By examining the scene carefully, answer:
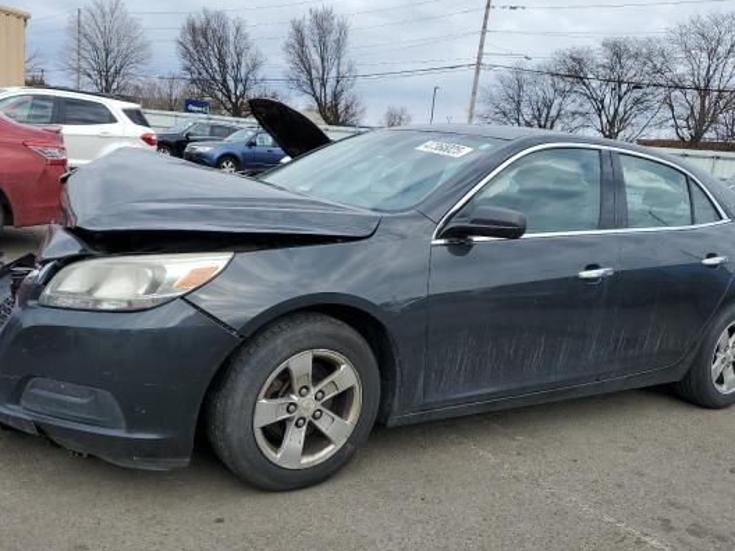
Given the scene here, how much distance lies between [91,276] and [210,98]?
2786 inches

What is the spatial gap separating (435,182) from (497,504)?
1.42 m

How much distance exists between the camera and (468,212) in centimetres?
334

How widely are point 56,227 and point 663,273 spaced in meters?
2.94

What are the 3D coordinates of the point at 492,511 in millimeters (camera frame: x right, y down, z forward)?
(505, 956, 3091)

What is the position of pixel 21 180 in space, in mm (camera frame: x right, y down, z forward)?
(-3115, -858, 6934)

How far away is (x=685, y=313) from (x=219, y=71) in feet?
229

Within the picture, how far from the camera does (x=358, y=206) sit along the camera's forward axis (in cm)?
340

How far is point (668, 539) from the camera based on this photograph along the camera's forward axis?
119 inches

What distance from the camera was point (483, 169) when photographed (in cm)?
348

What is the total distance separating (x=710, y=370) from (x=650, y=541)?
5.99 ft

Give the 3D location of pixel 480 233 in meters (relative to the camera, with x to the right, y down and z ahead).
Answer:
(0.47, -0.18, 3.20)

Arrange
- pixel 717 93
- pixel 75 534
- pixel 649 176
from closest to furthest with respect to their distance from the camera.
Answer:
pixel 75 534, pixel 649 176, pixel 717 93

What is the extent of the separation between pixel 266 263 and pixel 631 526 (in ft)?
5.91

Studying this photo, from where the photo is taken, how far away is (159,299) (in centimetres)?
265

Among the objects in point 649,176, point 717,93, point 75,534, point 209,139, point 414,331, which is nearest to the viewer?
point 75,534

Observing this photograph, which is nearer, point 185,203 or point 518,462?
point 185,203

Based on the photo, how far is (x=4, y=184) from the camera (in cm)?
688

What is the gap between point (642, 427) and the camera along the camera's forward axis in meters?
4.22

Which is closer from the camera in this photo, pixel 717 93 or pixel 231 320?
pixel 231 320

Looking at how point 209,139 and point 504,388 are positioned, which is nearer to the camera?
point 504,388

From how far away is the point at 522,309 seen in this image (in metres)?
3.44

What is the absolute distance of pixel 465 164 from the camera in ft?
11.6
